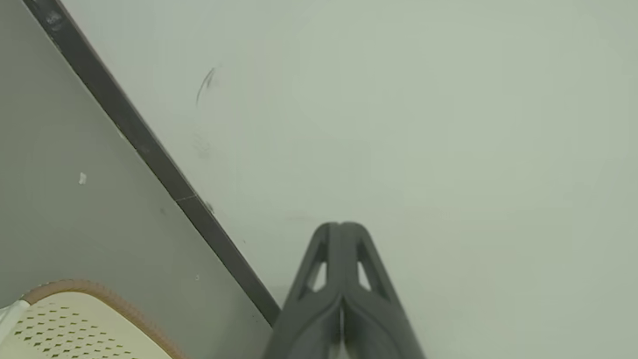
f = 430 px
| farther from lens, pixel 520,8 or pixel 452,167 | pixel 452,167 |
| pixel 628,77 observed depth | 0.459 m |
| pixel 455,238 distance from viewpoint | 0.652 m |
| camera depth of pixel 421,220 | 0.644 m |
